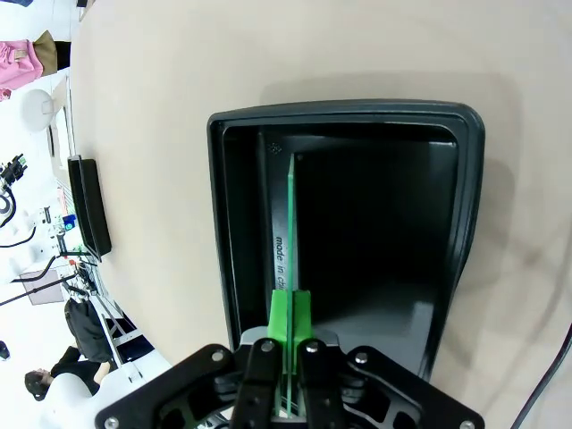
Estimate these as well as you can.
> Work out how much farther the spot at x=40, y=80 lies from the camera than the spot at x=537, y=140 does. [cm] Roughly is fine. Digits only.
199
> farther from camera: the spot at x=311, y=49 than the spot at x=244, y=295? Write 1 for yes and 0 for no.
0
> Looking at this photo, what's the depth of the spot at x=532, y=74 (cm)? Roughly is fine. Digits only.
8
> So is the spot at x=471, y=228 further from the camera than 5 cm, would you say? Write 1 for yes and 0 for no.
1
> What's the distance from my viewpoint to the spot at x=450, y=64 (cm)? Roughly is fine. Digits only.
11
> Length of the straight line joining the spot at x=40, y=80 and the spot at x=537, y=140 (cm)? Roughly is fine. Digits only.
332
